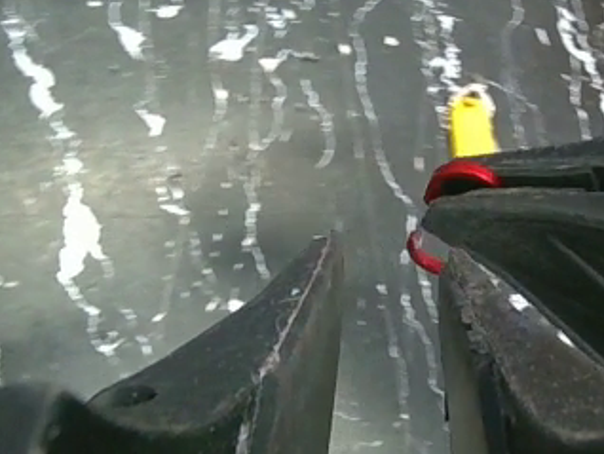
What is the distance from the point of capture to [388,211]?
347 mm

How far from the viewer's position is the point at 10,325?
0.912ft

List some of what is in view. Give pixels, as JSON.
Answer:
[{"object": "keyring", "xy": [451, 177]}]

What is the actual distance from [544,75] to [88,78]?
240 mm

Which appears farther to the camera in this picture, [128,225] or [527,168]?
[128,225]

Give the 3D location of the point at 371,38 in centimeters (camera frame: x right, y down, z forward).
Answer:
(3.3, -8.9, 34.8)

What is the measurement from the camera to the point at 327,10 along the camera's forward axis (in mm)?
339

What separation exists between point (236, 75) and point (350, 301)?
11.1 cm

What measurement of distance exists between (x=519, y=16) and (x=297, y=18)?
136 millimetres

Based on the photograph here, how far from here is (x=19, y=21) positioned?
283 millimetres

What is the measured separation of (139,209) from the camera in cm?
29.9

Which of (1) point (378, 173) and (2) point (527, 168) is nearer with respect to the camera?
(2) point (527, 168)

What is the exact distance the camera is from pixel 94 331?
0.29 metres

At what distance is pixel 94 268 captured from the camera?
29.1 centimetres

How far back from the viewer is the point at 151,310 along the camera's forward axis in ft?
0.98

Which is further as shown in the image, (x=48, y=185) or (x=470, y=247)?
(x=48, y=185)

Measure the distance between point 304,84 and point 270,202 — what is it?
56mm

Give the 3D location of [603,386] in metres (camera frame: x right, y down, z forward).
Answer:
(0.032, 0.017, 0.076)
